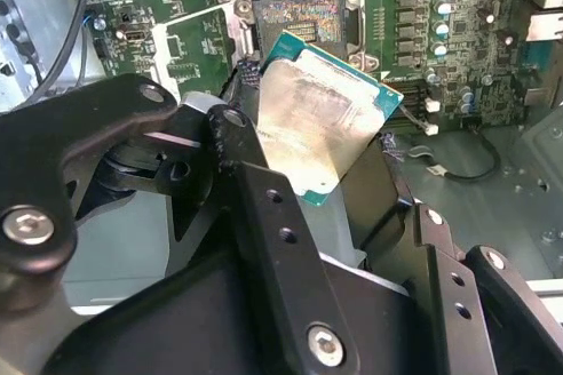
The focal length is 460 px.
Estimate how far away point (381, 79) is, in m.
0.323
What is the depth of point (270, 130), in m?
0.140
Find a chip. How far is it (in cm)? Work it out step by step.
Location: (319, 119)
Edge pixels: (259, 93), (361, 151)
Size in the image = sqrt((361 - 259)**2 + (151 - 93)**2) = 117 px
Physical size ~ 3.8 cm
Distance = focal length * physical size / size in the image = 460 * 3.8 / 117 = 14.9 cm
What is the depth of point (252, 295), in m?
0.071
